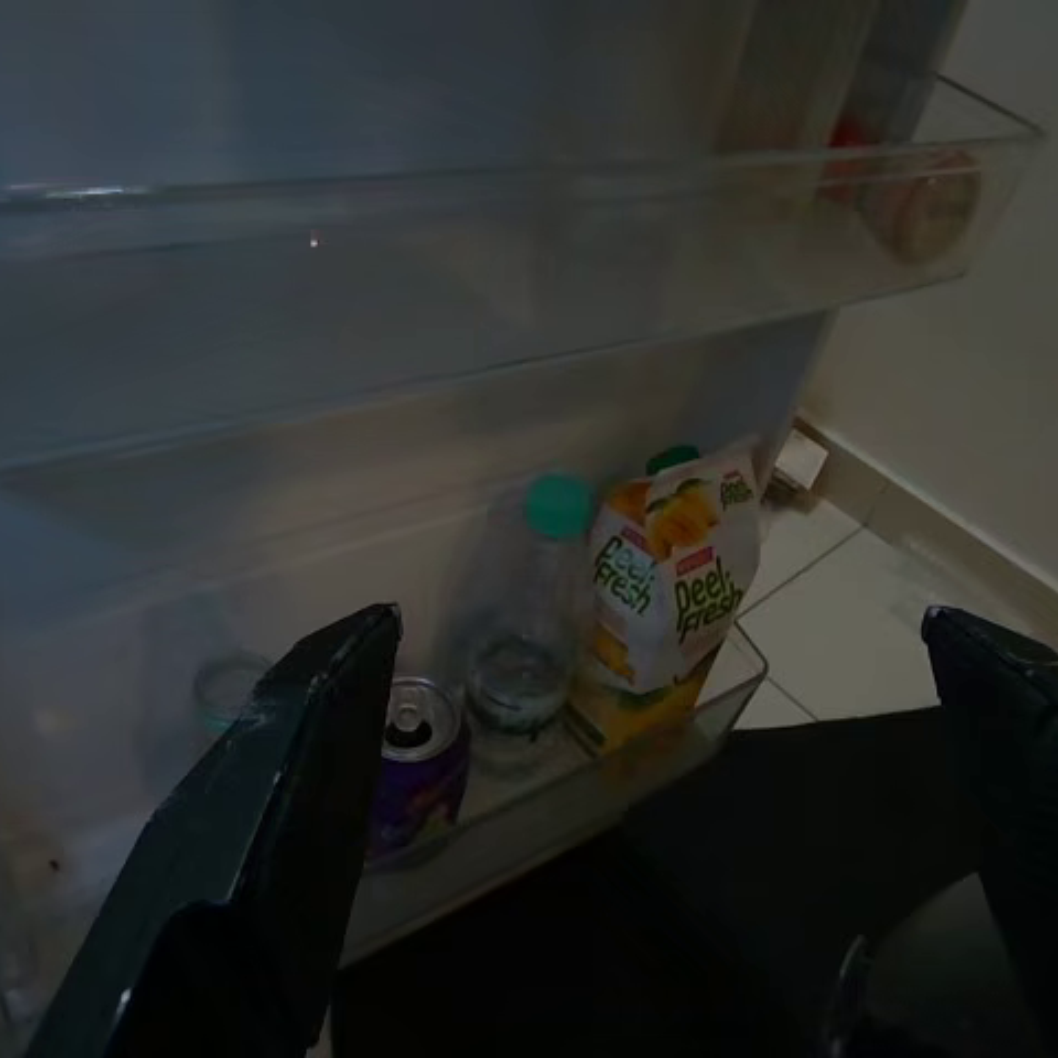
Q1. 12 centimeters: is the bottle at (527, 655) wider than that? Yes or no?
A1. no

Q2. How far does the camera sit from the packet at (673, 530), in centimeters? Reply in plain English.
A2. The distance between the lens and the packet at (673, 530) is 47.0 centimeters.

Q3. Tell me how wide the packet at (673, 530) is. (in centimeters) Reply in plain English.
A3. The real-world width of the packet at (673, 530) is close to 8.5 centimeters.

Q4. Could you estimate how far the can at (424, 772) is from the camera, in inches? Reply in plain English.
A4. The range from the camera to the can at (424, 772) is 17.5 inches.

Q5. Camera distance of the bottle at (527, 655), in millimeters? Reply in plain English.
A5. Measured from the camera, the bottle at (527, 655) is 489 millimeters away.

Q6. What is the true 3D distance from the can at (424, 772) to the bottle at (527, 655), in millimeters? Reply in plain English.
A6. The can at (424, 772) and the bottle at (527, 655) are 85 millimeters apart.

